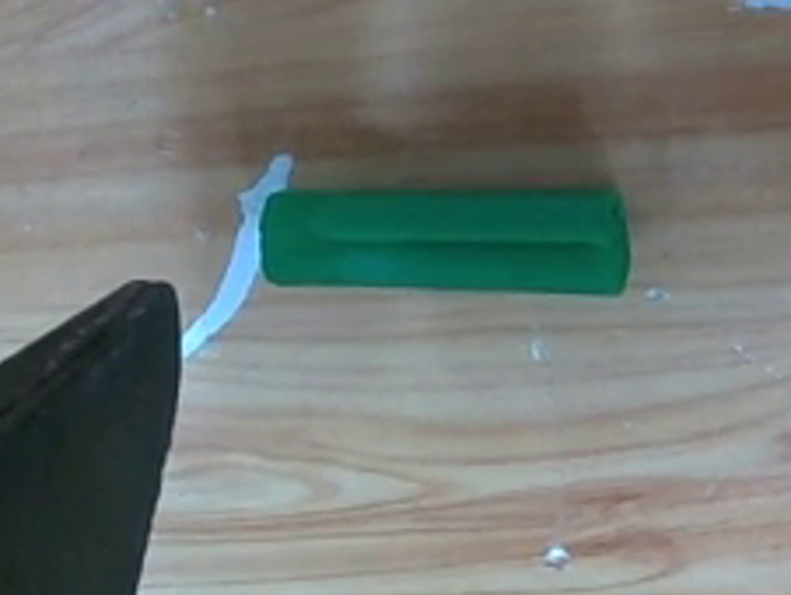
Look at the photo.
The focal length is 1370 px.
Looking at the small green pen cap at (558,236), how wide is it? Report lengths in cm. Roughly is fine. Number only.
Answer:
1
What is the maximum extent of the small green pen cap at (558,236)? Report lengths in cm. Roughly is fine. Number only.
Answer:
4
